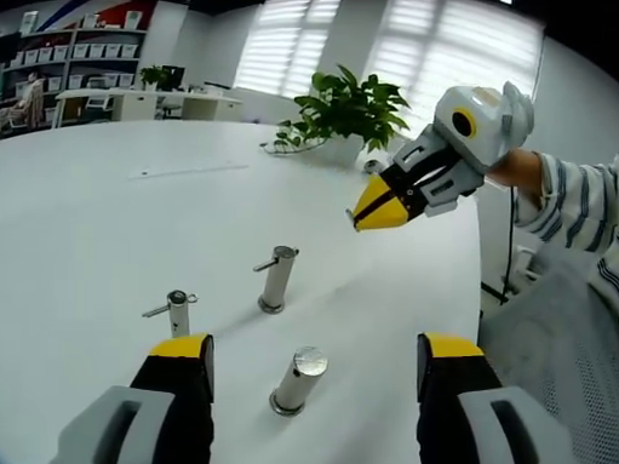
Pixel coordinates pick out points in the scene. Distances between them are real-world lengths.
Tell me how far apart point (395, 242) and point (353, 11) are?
3136 mm

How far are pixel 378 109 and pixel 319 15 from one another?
294.8 centimetres

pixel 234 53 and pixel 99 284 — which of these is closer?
pixel 99 284

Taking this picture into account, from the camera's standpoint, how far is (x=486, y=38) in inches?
56.74

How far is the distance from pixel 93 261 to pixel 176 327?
0.157 metres

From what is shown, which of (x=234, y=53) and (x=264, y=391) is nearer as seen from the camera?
(x=264, y=391)

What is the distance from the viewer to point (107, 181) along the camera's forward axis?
0.341m

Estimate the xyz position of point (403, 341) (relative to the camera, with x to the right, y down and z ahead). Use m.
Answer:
(0.102, 0.119, 0.246)

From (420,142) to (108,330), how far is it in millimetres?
334

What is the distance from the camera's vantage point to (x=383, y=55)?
212.9 centimetres

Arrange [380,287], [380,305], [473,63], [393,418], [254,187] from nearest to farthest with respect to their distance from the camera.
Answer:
[393,418] → [380,305] → [380,287] → [254,187] → [473,63]

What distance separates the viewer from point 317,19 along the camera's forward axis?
97.43 inches

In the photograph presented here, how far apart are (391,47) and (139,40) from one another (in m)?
4.299

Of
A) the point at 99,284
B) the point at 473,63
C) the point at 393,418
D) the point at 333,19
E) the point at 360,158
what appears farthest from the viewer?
the point at 333,19

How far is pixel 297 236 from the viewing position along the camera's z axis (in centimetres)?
37.5

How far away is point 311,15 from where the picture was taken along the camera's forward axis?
2.501m

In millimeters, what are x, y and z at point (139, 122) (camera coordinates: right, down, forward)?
(-648, -409, 749)

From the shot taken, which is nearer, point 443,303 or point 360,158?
point 443,303

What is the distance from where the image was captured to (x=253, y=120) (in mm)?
3434

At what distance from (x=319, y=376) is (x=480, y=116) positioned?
0.213m

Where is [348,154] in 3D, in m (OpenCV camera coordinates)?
(0.138, -0.275, 0.870)

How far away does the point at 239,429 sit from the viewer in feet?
0.424

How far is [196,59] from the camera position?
396.1 centimetres
